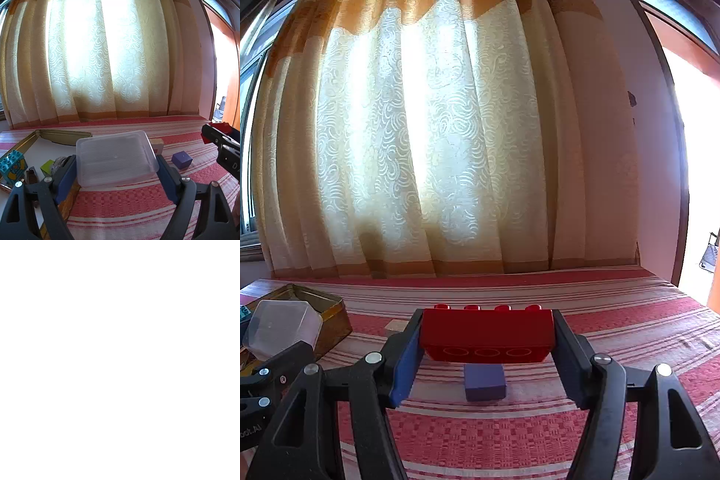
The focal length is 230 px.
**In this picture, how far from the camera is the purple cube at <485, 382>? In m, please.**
Approximately 0.179 meters.

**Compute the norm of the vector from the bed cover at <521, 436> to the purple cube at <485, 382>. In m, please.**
Approximately 0.062 meters.

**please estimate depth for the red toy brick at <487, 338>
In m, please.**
Approximately 0.093 meters.

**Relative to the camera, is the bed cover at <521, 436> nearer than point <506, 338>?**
No.

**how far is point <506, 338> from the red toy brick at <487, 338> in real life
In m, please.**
Approximately 0.008 meters.

